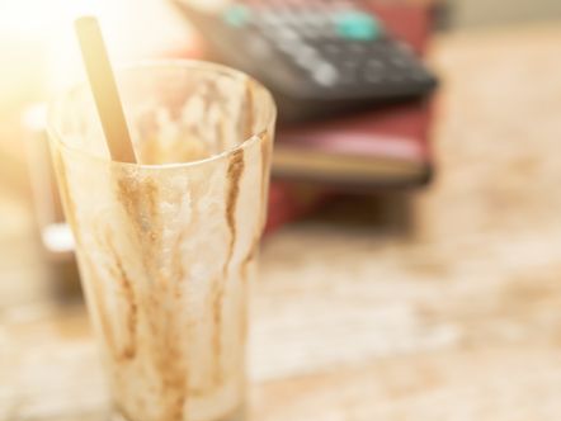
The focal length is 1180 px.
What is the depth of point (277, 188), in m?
0.613
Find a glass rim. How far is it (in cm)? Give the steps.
Location: (158, 64)
Edge pixels: (46, 119), (274, 102)
Size in the image = √((274 - 46)² + (119 - 102)²) = 229 px
Real size ≈ 8.5 cm
Distance = focal length · real size / size in the image = 1180 · 8.5 / 229 = 43.8 cm
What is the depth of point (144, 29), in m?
0.690
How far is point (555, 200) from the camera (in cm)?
65.9
